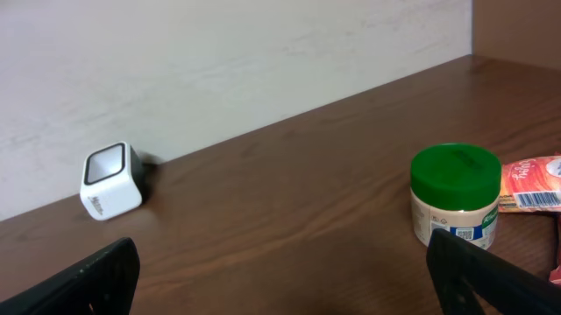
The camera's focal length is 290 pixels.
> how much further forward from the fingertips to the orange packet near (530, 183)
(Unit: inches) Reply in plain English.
Ignoring sideways offset, the orange packet near (530, 183) is ahead of the fingertips along the tool axis by 5.9 inches.
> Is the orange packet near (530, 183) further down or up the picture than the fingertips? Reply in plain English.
In the picture, the orange packet near (530, 183) appears further up.
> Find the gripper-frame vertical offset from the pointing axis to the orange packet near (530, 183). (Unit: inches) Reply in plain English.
The up/down offset of the orange packet near (530, 183) from the tool axis, in the gripper's frame, is 2.2 inches down.
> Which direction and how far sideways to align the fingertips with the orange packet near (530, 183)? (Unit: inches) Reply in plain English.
Measured left/right from the fingertips, the orange packet near (530, 183) sits 8.9 inches right.
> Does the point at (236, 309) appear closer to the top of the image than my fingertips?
No.
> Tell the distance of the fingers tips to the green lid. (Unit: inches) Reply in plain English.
The green lid sits 7.9 inches from the gripper's fingertips.
